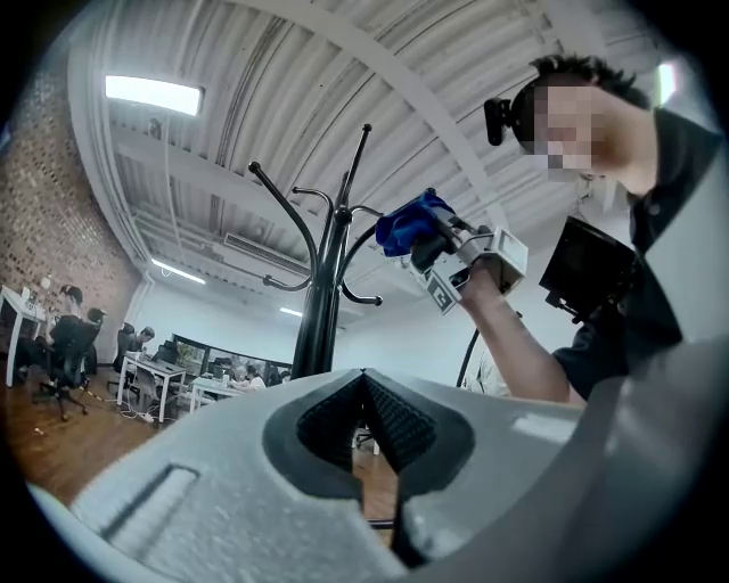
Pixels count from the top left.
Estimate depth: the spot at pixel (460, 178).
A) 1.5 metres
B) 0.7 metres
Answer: A
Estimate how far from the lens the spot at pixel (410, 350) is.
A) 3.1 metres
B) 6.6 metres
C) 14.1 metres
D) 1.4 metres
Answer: A
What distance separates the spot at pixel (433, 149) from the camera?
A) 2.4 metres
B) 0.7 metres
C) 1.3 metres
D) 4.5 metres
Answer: C
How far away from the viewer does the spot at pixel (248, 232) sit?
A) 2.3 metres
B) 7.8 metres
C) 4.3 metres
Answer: A
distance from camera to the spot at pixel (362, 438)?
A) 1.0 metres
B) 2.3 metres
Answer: B
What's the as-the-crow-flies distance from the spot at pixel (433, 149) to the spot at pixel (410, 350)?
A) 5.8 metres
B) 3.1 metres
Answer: B
